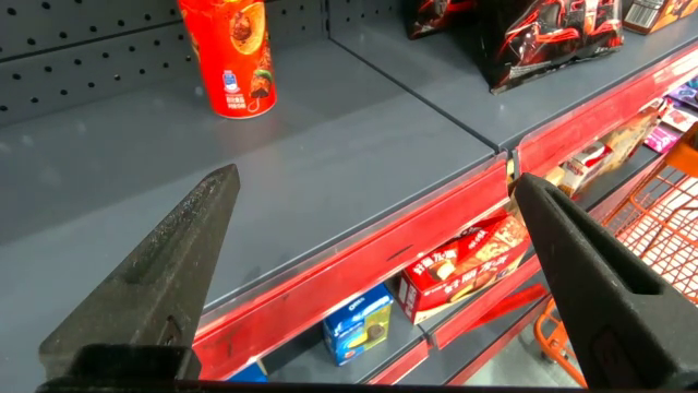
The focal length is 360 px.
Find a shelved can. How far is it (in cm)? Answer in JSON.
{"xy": [229, 55], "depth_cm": 29.4}
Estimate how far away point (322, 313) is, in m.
0.248
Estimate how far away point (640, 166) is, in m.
0.902
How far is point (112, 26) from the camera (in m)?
0.335
